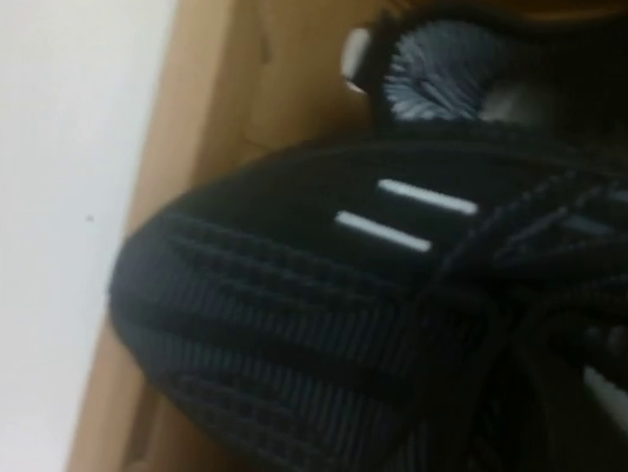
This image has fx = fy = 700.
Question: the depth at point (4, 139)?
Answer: Roughly 56 cm.

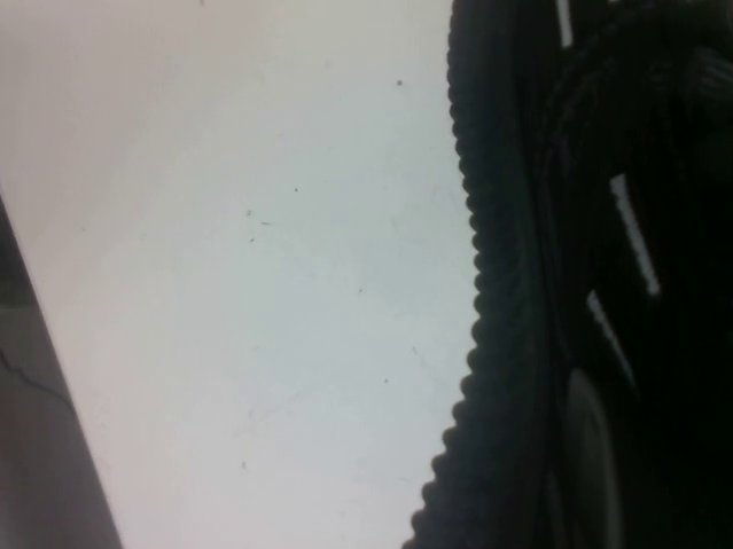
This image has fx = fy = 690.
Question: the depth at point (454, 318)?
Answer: Roughly 42 cm.

